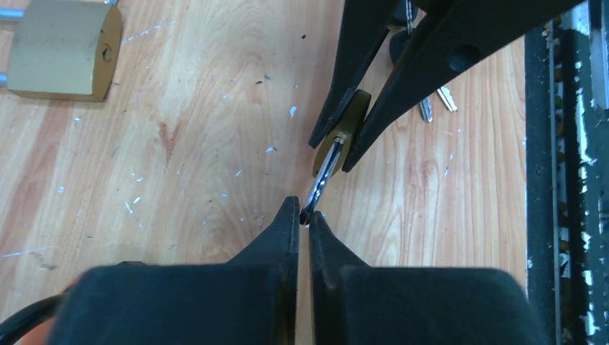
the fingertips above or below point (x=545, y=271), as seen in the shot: above
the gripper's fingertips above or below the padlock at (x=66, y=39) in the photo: below
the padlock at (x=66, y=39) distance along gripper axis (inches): 2.9
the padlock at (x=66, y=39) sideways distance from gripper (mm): 129 left
